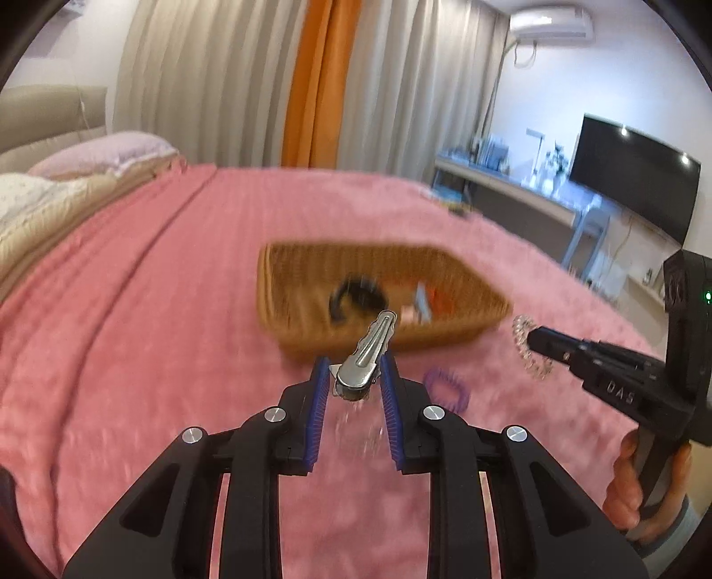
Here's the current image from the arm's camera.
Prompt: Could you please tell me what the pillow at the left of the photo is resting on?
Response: The pillow is resting on the bed.

Prompt: Estimate depth: the desk at (511, 187). Tell me briefly.
Response: The camera depth at the desk at (511, 187) is 54.6 inches.

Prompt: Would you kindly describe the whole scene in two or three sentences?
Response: A black gripper holds a shiny silver clip above a bed with a fluffy pink cover, where a tan basket holds a few small items. A hand is gripping a second black device at the right. Behind the bed are pale curtains with an orange panel, a desk, a wall-mounted screen and an air conditioner.

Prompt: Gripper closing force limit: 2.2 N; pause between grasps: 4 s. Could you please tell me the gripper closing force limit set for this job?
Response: The gripper closing force limit is 2.2 N.

Prompt: i need the depth for the pink bedspread at (177, 290)
Use a full sentence.
Response: The range from the camera to the pink bedspread at (177, 290) is 12.6 inches.

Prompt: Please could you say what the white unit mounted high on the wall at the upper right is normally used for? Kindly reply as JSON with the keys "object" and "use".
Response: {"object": "air conditioner", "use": "cooling the air in a room"}

Prompt: Guess how far the silver metal hair clip at (366, 351) is from the lens. Use a full sentence.
Response: The silver metal hair clip at (366, 351) sits 4.9 inches from the camera.

Prompt: How far back from the lens is the wicker basket at (445, 332)? Use a full sentence.
Response: The wicker basket at (445, 332) has a depth from the camera of 9.9 inches.

